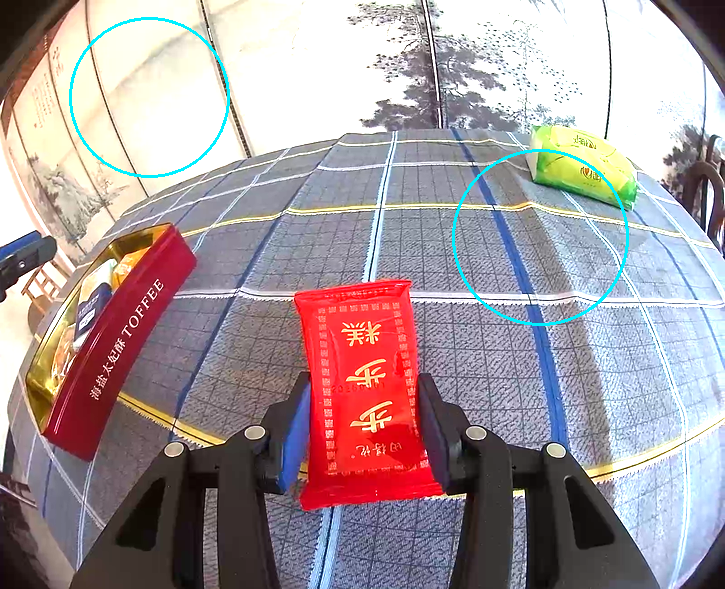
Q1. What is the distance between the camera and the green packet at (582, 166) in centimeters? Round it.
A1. 19cm

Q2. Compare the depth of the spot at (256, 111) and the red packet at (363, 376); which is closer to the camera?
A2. the red packet at (363, 376)

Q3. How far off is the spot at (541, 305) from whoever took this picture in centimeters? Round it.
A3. 15cm

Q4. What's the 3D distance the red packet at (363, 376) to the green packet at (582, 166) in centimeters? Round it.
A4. 30cm

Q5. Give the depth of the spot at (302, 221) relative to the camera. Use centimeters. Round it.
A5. 25cm

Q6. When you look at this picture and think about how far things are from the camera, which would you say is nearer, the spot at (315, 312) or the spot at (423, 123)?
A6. the spot at (315, 312)

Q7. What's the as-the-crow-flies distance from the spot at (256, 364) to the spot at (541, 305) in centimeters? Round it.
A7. 18cm

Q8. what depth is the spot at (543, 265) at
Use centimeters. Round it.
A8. 17cm

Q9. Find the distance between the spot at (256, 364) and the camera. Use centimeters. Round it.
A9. 16cm

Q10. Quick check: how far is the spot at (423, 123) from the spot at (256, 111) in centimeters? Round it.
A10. 41cm

